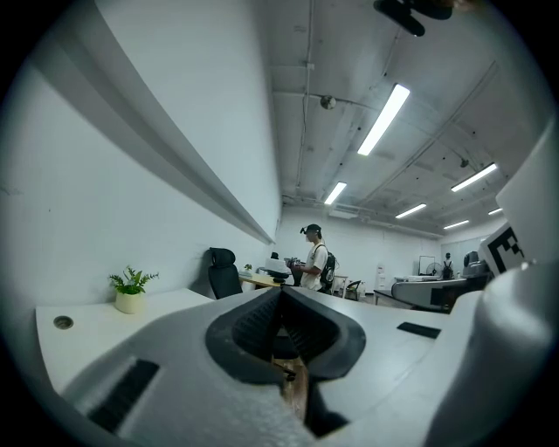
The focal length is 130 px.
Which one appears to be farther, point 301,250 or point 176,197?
point 301,250

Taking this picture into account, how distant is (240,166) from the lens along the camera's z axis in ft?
3.348

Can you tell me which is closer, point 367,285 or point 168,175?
point 168,175

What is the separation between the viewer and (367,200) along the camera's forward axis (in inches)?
156.87

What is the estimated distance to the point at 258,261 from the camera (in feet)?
9.889

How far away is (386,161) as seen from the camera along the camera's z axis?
7.845 feet

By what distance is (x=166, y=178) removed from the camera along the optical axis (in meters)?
0.519

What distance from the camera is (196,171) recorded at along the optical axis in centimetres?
69.1

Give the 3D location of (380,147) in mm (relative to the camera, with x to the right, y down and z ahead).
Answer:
(2089, -1549, 2113)

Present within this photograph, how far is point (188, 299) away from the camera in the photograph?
0.577m

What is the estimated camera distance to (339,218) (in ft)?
16.779

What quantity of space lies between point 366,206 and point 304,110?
429.7cm

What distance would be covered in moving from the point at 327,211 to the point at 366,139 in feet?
12.231

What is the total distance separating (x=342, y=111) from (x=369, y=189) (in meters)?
2.785

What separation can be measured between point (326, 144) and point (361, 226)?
13.058 ft

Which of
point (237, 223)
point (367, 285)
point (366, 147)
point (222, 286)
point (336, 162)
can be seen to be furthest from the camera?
point (367, 285)

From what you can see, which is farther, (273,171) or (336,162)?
(336,162)

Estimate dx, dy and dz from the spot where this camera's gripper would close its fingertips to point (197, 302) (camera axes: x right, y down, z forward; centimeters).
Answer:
(-45.2, 38.9, 47.7)

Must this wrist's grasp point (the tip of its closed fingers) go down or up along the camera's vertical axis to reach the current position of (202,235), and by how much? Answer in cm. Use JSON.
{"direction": "down", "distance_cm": 4.7}

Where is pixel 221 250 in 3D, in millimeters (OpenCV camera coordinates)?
(-500, 245, 1073)

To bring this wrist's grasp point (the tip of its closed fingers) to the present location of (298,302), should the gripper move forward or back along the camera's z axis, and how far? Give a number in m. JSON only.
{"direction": "back", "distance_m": 0.024}

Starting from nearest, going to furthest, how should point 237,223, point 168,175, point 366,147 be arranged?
1. point 168,175
2. point 237,223
3. point 366,147

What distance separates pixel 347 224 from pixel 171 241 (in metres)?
5.546

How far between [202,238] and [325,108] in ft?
6.443

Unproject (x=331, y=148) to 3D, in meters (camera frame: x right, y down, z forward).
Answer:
(1.091, -1.531, 2.447)

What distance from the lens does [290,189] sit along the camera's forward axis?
164.71 inches

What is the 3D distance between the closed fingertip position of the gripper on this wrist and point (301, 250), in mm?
4982
